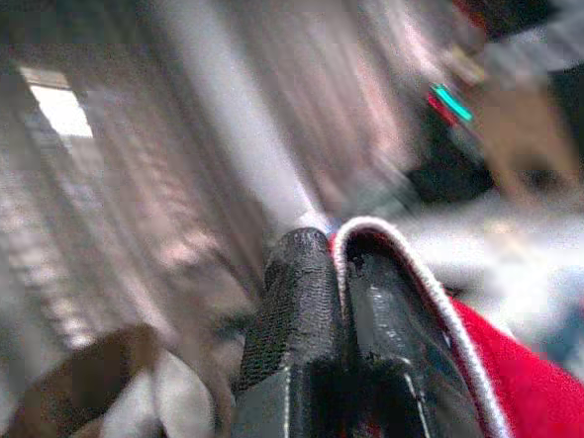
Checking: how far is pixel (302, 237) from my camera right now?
I'd say 3.1 inches.
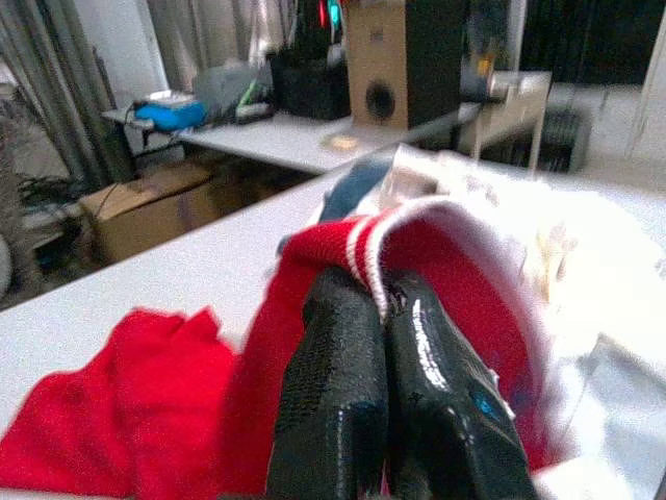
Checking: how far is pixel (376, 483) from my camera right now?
I'd say 2.4 inches.
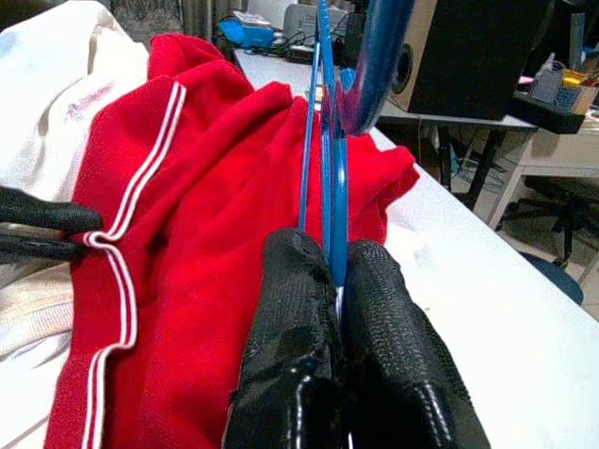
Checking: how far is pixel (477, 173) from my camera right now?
I'd say 40.4 inches.
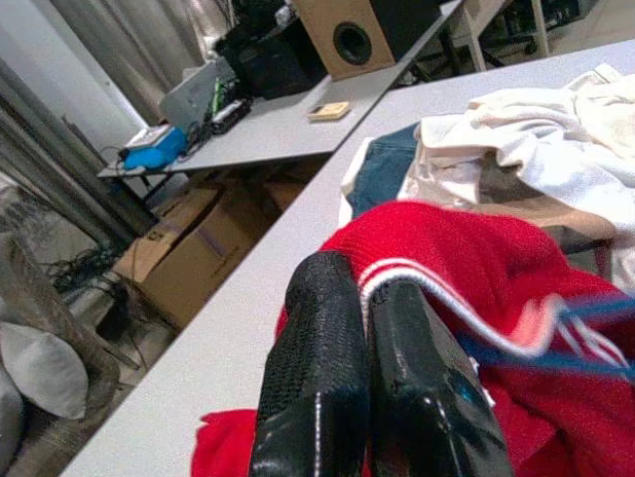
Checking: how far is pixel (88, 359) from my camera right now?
I'd say 47.0 inches.
